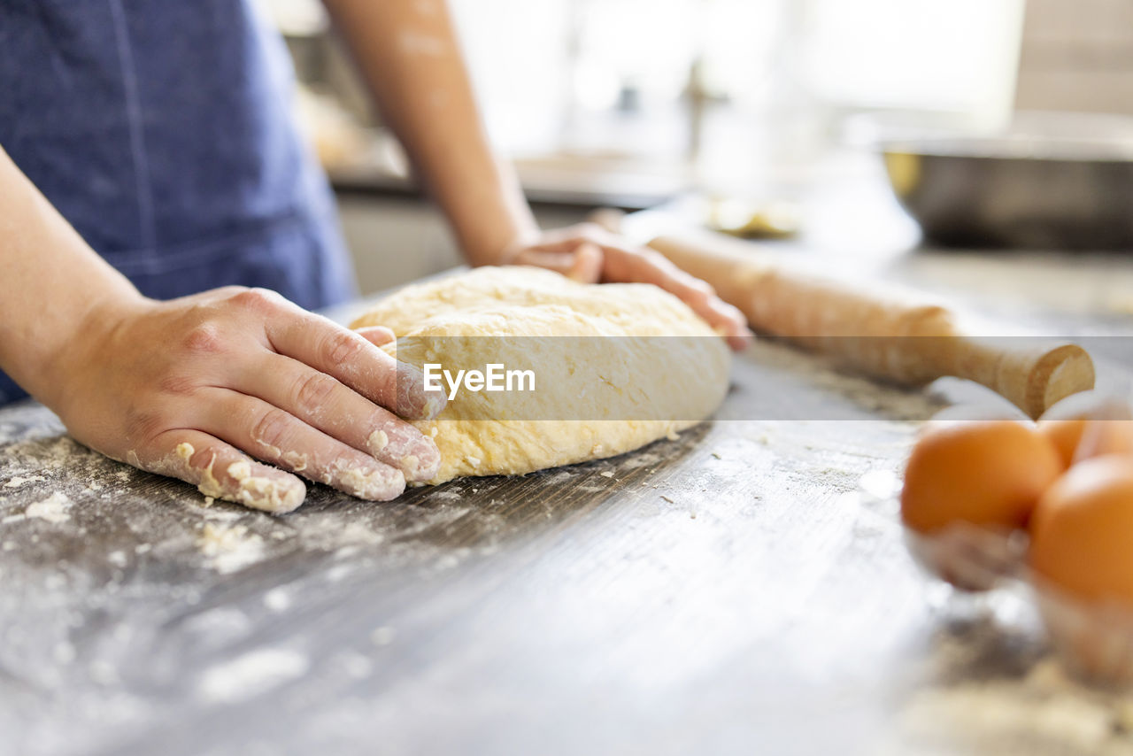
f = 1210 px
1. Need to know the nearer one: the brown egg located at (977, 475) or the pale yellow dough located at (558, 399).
the brown egg
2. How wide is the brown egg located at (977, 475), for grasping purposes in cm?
3.6 centimetres
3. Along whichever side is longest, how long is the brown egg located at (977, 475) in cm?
5.4 centimetres
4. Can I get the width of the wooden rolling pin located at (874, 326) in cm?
4.8 centimetres
